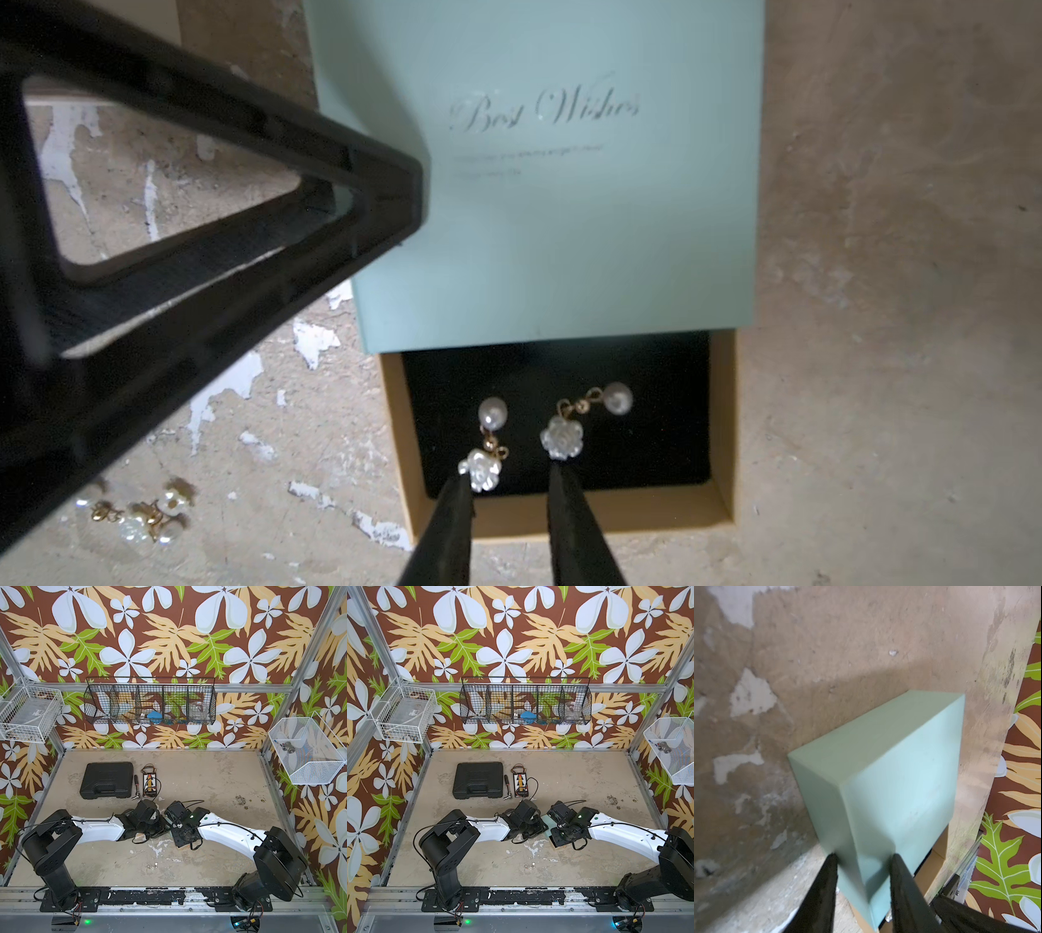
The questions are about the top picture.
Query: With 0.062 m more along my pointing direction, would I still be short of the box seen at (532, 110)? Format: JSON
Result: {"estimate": false}
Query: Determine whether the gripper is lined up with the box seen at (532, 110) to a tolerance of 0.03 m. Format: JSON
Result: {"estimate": false}
